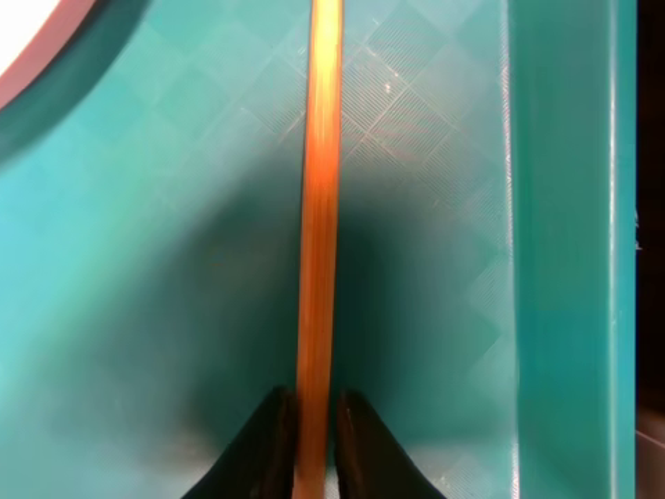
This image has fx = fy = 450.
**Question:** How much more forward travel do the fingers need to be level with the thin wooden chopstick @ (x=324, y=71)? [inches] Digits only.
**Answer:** 0.9

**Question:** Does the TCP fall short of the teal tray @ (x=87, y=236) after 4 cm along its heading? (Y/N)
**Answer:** N

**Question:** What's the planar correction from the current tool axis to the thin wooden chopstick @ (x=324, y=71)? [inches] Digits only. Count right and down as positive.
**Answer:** [0.1, -2.6]

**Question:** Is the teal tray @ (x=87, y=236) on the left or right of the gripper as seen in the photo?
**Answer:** left

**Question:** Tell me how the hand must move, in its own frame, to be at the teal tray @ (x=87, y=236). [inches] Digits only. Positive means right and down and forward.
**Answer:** [-1.9, -1.3, 0.7]

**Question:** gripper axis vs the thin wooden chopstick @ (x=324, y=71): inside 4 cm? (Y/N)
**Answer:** N

